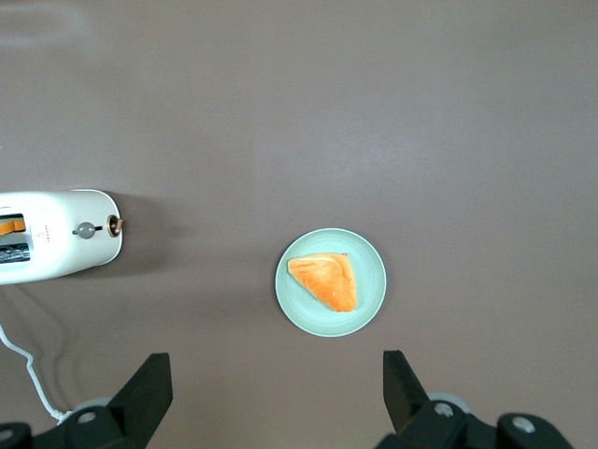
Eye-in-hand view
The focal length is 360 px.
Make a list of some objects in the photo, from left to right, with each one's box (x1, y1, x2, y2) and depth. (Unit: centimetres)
- white toaster: [0, 189, 122, 285], 49.6 cm
- light green plate: [276, 228, 387, 337], 65.8 cm
- toast slice: [287, 253, 357, 312], 62.9 cm

